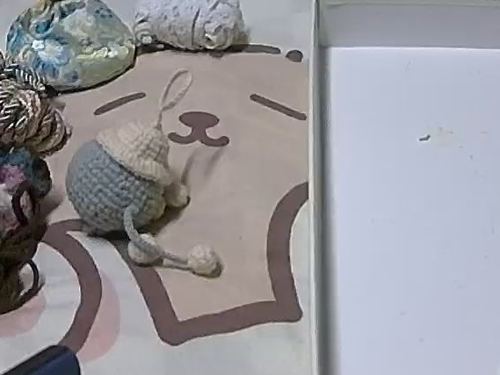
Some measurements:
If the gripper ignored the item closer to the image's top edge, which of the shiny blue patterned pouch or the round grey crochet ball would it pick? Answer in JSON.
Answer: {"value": "the round grey crochet ball"}
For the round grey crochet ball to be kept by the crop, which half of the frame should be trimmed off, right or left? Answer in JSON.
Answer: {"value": "right"}
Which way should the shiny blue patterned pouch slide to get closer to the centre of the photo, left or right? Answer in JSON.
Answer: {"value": "right"}
